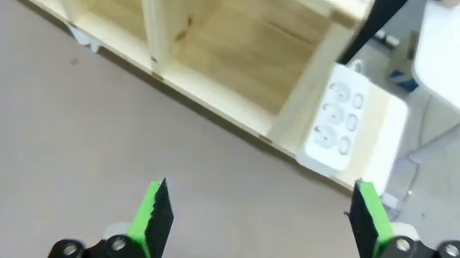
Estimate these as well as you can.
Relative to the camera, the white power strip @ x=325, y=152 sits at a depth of 45.6 centimeters.
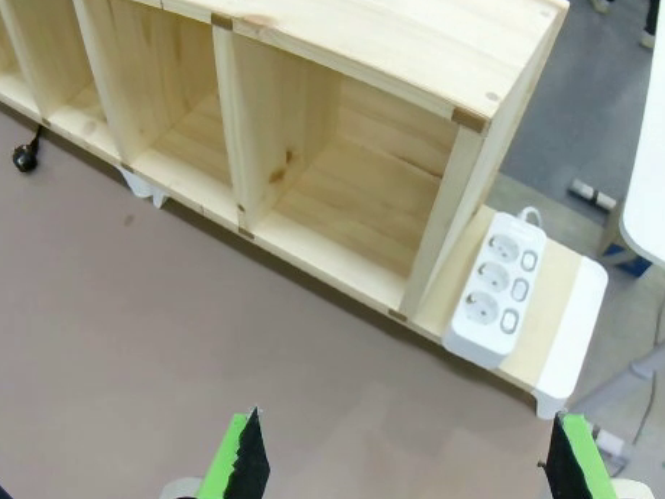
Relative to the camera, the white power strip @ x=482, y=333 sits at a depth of 51.2 centimeters.
